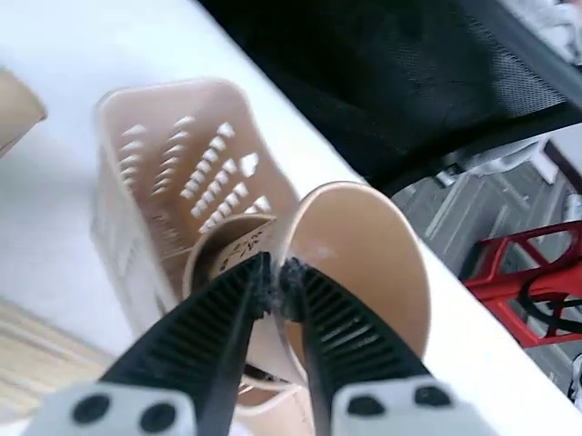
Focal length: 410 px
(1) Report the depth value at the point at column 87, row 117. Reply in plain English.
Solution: 33.0 centimetres or so.
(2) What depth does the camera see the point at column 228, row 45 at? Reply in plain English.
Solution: That's 42.5 centimetres.
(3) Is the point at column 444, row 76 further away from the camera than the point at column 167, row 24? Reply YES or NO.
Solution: YES
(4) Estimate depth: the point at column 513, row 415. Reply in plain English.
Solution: Roughly 43.1 centimetres from the viewpoint.
